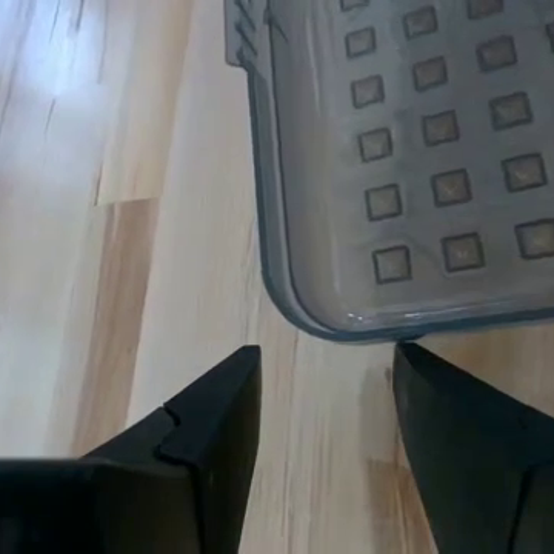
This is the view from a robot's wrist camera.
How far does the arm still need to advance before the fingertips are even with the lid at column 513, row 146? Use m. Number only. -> 0.03
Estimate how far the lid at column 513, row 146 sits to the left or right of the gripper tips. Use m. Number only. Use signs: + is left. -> -0.05
